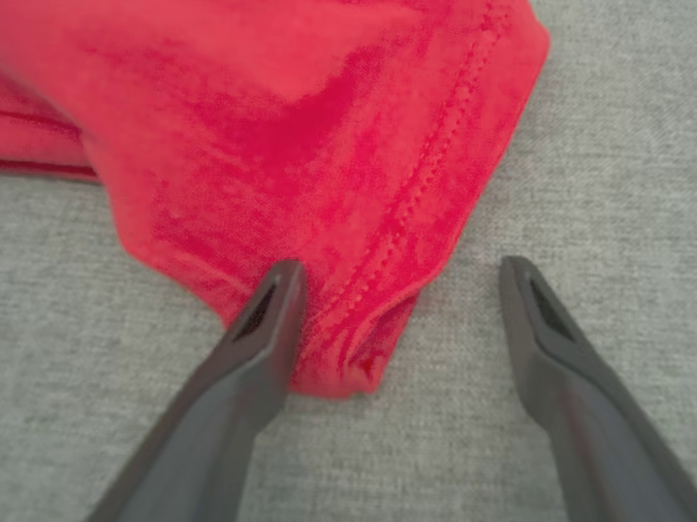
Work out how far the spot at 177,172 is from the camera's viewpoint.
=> 10.4cm
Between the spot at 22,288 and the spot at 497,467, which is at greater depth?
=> the spot at 22,288
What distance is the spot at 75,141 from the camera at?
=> 11.3cm
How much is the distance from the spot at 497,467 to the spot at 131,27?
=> 10.8cm
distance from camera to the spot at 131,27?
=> 10.1cm
